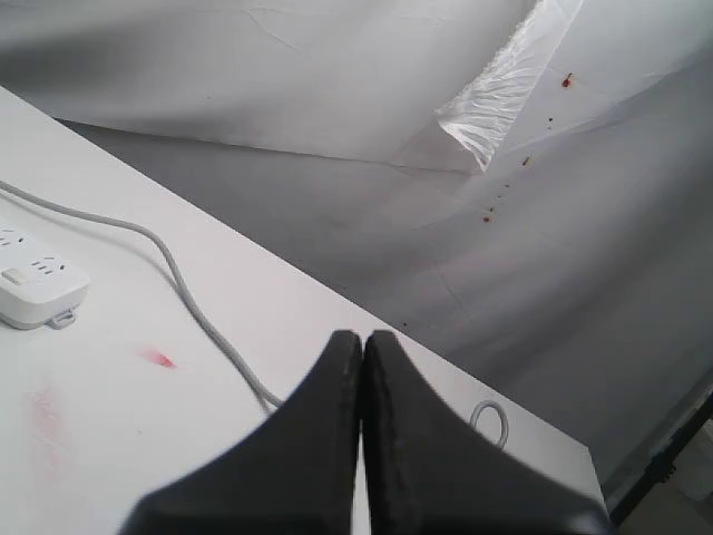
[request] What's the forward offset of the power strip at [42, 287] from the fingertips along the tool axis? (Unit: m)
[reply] ~0.283 m
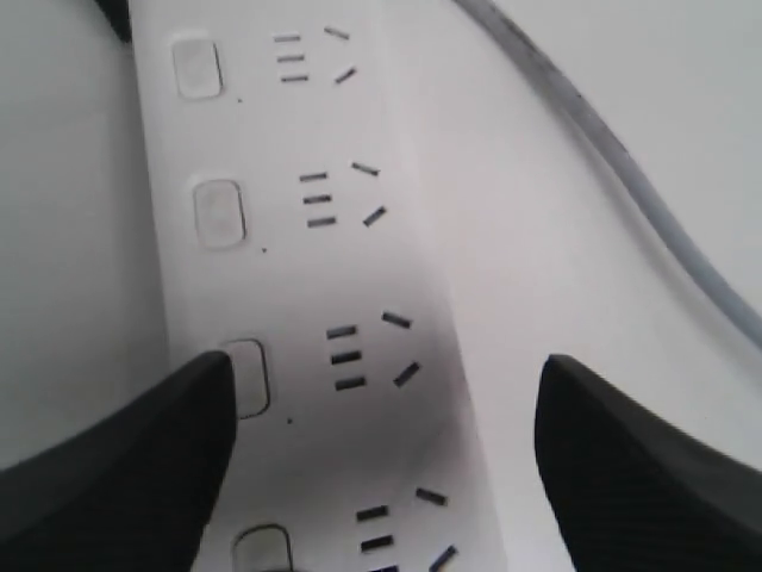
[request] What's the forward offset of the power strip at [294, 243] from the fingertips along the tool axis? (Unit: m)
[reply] ~0.046 m
